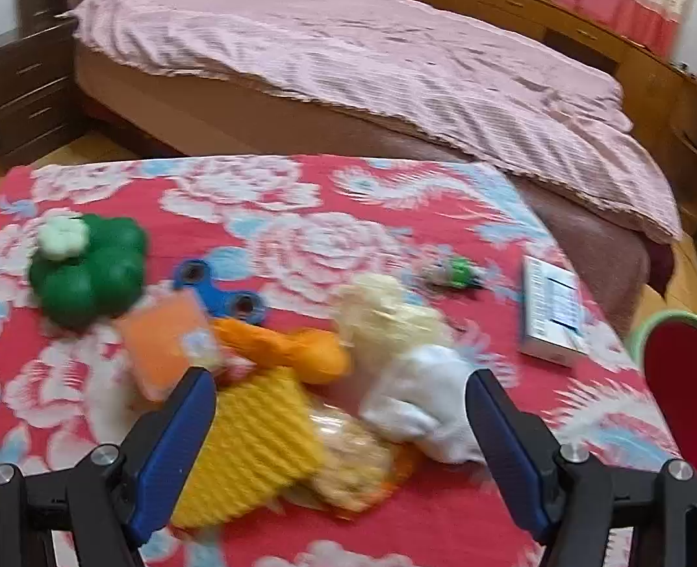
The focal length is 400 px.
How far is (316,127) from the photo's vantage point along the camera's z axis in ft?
2.510

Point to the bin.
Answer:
(694, 384)

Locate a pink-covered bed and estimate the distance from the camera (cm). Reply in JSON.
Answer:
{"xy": [350, 52], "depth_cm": 82.0}

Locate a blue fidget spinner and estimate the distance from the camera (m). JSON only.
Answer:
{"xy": [211, 294], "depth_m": 0.243}

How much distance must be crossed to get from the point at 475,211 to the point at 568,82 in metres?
1.188

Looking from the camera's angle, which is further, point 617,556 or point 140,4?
point 140,4

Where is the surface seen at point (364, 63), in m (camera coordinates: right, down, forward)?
(0.035, -0.484, 0.787)

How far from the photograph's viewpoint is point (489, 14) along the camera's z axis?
2273mm

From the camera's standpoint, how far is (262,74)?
78.3cm

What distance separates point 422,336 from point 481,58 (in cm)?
117.6

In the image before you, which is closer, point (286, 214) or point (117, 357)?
point (117, 357)

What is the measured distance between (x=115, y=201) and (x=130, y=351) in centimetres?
20.2

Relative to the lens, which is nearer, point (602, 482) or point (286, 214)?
point (602, 482)

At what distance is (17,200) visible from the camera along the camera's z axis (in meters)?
0.279

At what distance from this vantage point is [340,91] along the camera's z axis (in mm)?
747

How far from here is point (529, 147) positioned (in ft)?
2.147

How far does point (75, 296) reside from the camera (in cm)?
20.3

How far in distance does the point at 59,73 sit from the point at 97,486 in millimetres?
1642

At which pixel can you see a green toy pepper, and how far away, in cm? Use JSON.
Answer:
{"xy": [90, 267], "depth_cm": 21.6}

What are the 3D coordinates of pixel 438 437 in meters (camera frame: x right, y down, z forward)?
(0.043, 0.074, 0.178)

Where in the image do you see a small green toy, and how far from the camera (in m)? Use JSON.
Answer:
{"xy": [454, 274], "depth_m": 0.283}

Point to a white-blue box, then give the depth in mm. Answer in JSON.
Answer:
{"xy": [551, 313], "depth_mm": 266}

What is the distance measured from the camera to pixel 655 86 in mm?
1795
